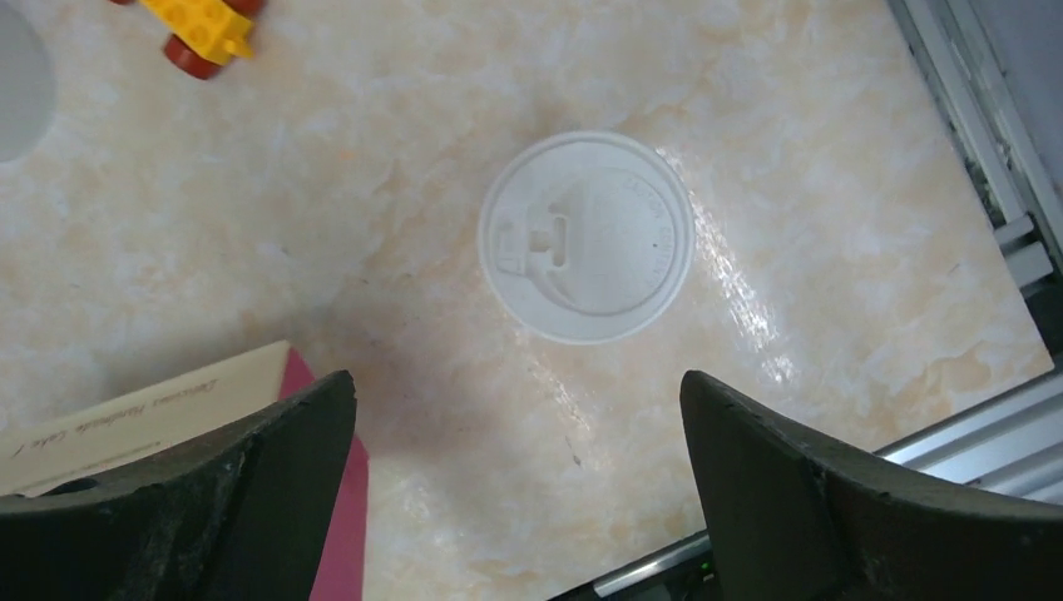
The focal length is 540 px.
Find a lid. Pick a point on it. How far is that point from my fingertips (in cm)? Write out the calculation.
Where the fingertips would meet: at (517, 379), depth ~ 14.9 cm
Lid: at (584, 237), depth ~ 21.5 cm
Ahead = object depth - fingertip depth = 21.5 - 14.9 = 6.6 cm
Right of the fingertips ~ 2.5 cm
Down from the fingertips ~ -4.7 cm
Distance = sqrt(ahead**2 + right**2 + down**2) = sqrt(6.6**2 + 2.5**2 + (-4.7)**2) = 8.5 cm
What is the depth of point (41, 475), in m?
0.271
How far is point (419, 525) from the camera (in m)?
0.383
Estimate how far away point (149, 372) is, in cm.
37.7
